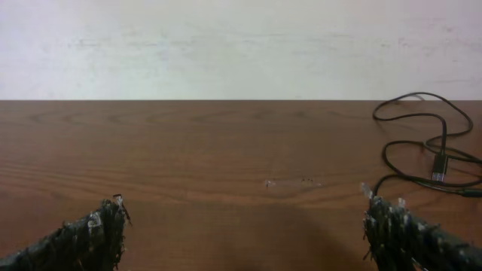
Q1. Align with the small plug near <439, 170>: left or right?
A1. right

Q2. Give me the range from the camera to the small plug near <439, 170>.
A2. 0.367 metres

